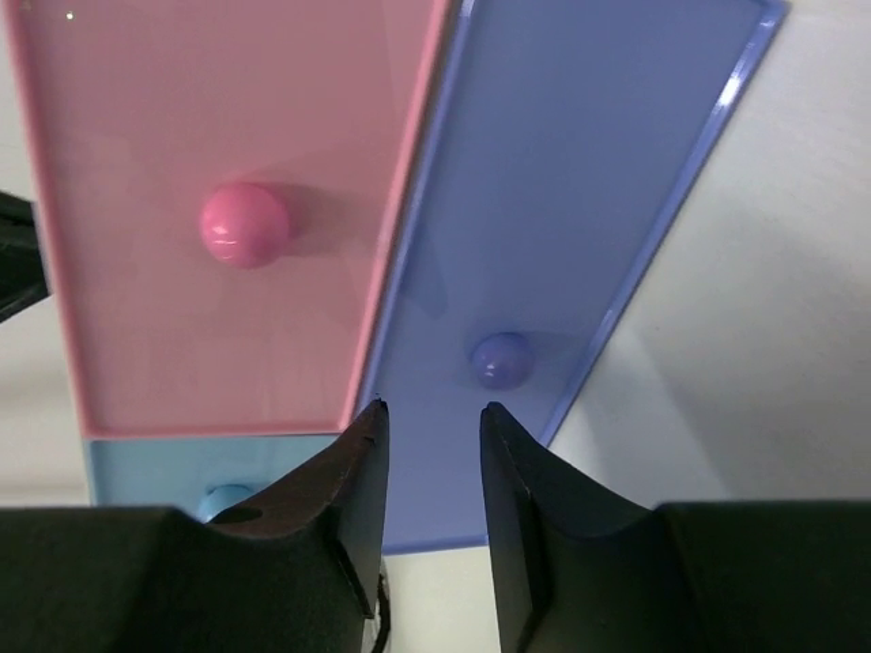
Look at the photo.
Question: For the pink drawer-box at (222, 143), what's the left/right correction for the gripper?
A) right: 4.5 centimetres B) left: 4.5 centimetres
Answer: B) left: 4.5 centimetres

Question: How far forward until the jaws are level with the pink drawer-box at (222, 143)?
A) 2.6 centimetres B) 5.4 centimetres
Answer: A) 2.6 centimetres

